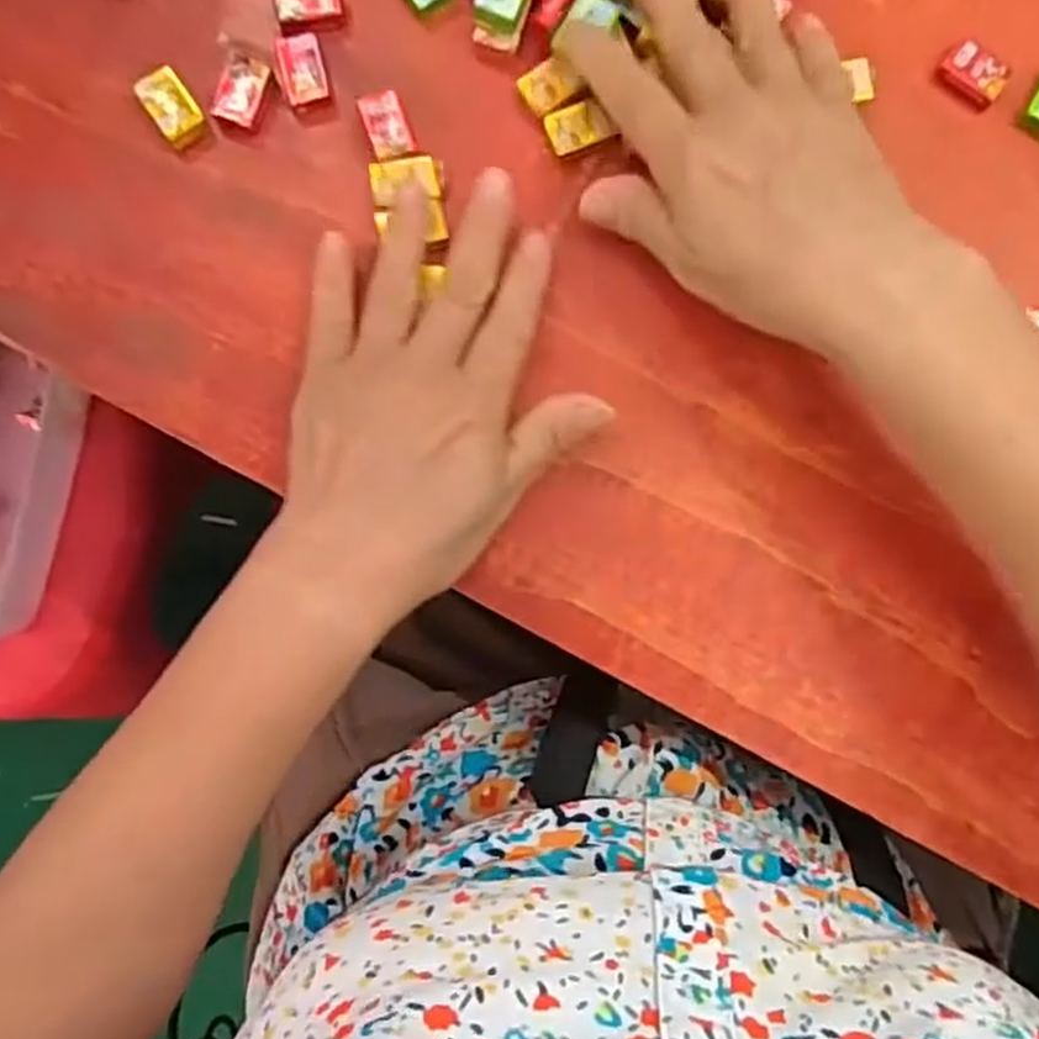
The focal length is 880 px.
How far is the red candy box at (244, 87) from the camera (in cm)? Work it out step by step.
Edge pixels: (251, 55), (230, 129)
True span ≈ 3.0 cm
Span in pixels = √((251 - 230)² + (129 - 55)²) = 77 px
Depth = focal length · true span / span in pixels = 880 · 3.0 / 77 = 34.3 cm
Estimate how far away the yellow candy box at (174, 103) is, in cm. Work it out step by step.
Edge pixels: (145, 74), (196, 143)
True span ≈ 3.3 cm
Span in pixels = √((196 - 145)² + (143 - 74)²) = 86 px
Depth = focal length · true span / span in pixels = 880 · 3.3 / 86 = 33.8 cm
